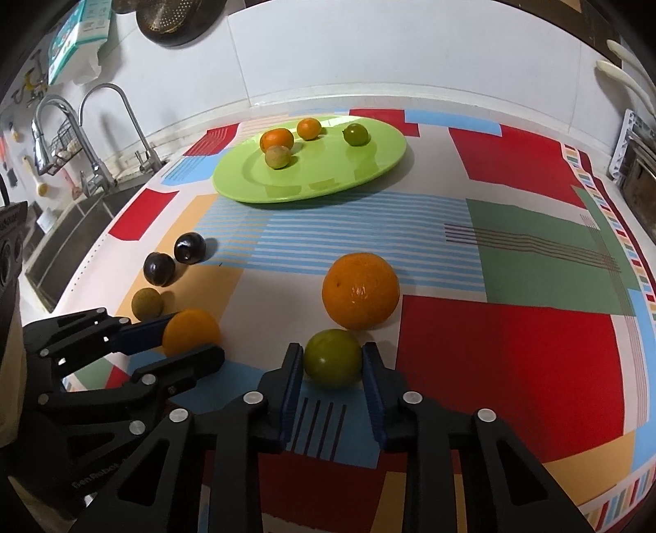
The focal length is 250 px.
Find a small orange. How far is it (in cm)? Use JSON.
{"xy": [361, 293], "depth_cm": 11.5}
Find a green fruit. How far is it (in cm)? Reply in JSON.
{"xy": [333, 354], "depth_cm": 10.7}
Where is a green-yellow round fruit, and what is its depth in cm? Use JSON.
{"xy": [146, 300], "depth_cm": 14.9}
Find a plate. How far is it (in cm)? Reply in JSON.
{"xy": [324, 165], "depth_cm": 24.7}
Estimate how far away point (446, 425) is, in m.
0.061
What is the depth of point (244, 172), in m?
0.256
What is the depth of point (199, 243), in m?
0.181
